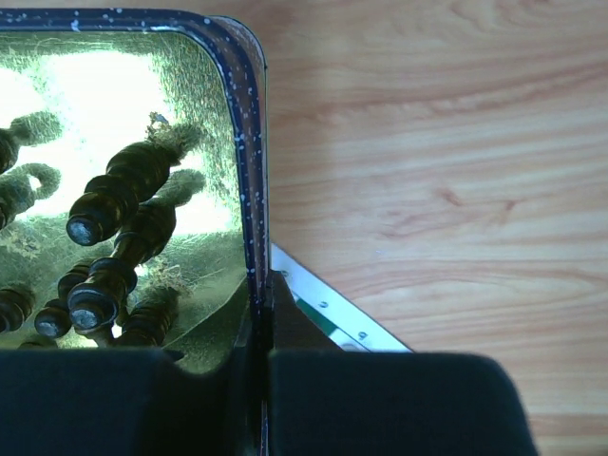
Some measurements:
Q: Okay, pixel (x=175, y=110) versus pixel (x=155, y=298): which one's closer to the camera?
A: Pixel (x=175, y=110).
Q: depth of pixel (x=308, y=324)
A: About 9.3 centimetres.
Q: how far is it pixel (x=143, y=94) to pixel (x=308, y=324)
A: About 8.4 centimetres.
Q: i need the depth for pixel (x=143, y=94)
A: About 12.0 centimetres.
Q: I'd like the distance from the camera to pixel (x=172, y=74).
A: About 11.7 centimetres.
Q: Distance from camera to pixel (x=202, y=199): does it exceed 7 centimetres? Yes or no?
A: Yes.
